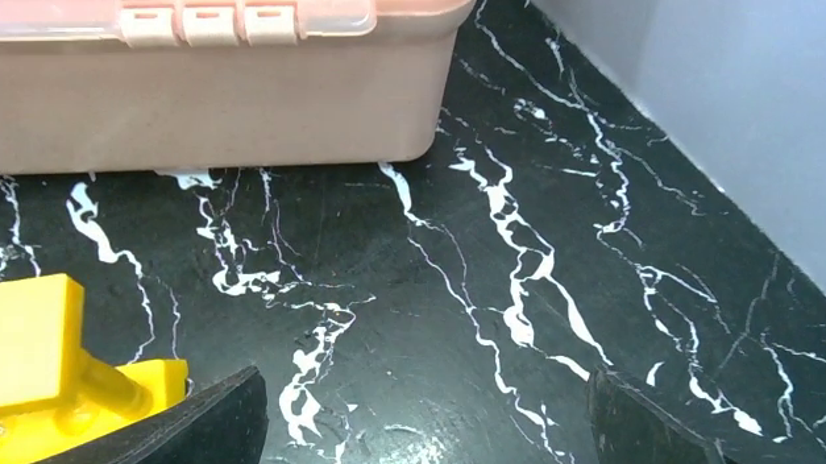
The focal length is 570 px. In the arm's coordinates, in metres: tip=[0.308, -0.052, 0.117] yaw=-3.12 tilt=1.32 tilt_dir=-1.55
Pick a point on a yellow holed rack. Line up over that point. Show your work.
Yellow holed rack: pixel (33, 398)
Going straight down, the gripper lands at: (410, 454)
Error right in the picture ≈ -0.101 m
Error up in the picture ≈ -0.004 m
Picture right, in the arm's axes = (cos(yaw), sin(yaw)) = (cos(-3.12), sin(-3.12)) = (-1.000, -0.022)
Picture up, in the arm's axes = (-sin(yaw), cos(yaw)) = (0.022, -1.000)
Move = error right × picture right + error up × picture up = -0.101 × (-1.000, -0.022) + (-0.004) × (0.022, -1.000) = (0.101, 0.006) m
New position = tip + move = (0.308, -0.052) + (0.101, 0.006) = (0.409, -0.046) m
Distance to move = √(0.101² + 0.006²) = 0.101 m
Lined up already (within 0.02 m)? 0.101 ≥ 0.02, so no
